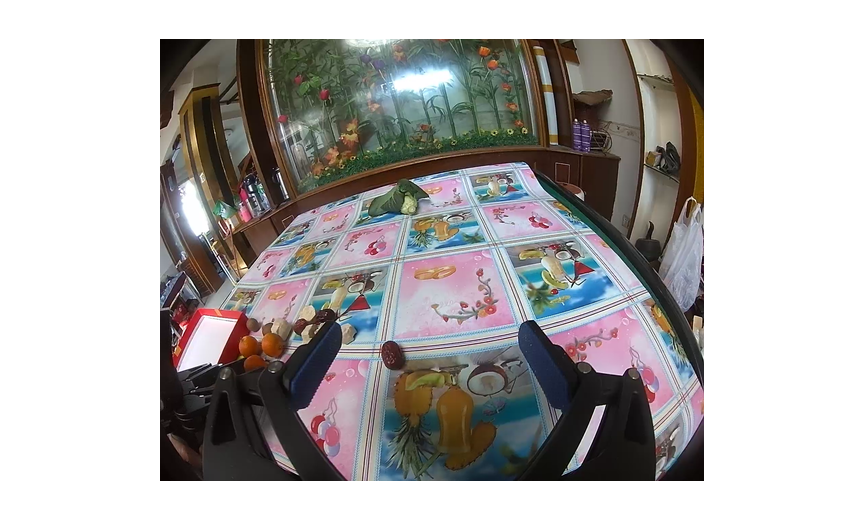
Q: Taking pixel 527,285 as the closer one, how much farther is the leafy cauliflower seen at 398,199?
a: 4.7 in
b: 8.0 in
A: b
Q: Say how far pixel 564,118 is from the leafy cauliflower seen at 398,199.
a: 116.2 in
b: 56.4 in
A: b
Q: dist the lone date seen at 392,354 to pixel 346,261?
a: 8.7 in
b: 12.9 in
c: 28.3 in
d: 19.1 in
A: a
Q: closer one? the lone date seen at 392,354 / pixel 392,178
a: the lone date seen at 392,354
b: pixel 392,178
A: a
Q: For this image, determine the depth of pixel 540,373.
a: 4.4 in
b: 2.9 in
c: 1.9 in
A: b
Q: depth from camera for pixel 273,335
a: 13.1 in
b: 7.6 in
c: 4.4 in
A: b
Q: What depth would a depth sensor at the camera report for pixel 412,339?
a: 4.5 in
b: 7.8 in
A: b
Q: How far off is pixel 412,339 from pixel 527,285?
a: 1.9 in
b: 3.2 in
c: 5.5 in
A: c
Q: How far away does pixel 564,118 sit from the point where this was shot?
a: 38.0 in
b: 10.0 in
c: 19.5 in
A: a
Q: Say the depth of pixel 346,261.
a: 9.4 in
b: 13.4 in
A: b
